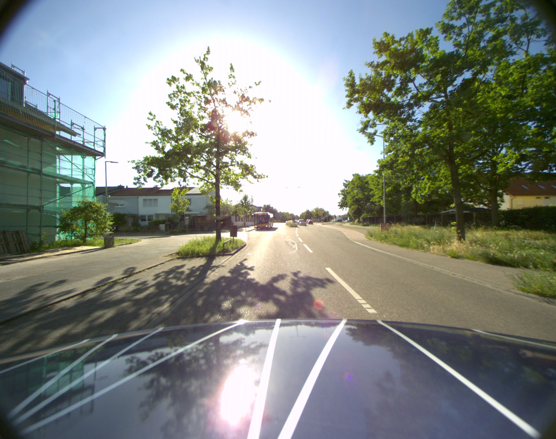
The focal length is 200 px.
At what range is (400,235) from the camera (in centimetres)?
1281

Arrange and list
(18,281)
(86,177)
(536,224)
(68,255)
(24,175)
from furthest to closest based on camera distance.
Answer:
(536,224) > (86,177) > (24,175) > (68,255) > (18,281)

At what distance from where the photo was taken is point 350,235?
22066 millimetres

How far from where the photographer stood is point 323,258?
28.3 feet

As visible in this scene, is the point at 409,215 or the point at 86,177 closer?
the point at 86,177

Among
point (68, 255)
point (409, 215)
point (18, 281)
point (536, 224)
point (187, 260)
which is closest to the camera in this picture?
point (18, 281)

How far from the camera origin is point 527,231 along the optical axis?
13637 mm

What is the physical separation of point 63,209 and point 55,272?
871 centimetres

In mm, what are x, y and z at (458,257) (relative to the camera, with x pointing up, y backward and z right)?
(-1426, -7872, 7227)

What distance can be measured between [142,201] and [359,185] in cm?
4040

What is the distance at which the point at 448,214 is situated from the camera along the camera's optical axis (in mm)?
23892

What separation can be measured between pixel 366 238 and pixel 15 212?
23849 mm

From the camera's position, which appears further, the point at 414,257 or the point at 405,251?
the point at 405,251

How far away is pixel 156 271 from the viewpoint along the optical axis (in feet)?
21.4

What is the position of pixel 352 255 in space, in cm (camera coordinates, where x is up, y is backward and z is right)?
(-164, -953, 360)

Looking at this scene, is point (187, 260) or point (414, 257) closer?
point (187, 260)

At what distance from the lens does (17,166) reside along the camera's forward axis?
10.5 m

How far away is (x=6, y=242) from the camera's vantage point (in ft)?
30.0

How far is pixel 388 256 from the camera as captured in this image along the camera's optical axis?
922 centimetres

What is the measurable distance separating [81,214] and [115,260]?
590 centimetres

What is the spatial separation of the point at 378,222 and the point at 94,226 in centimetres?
4519

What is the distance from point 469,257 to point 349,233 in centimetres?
1803

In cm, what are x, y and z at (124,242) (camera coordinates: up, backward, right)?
(-147, -1405, -1111)
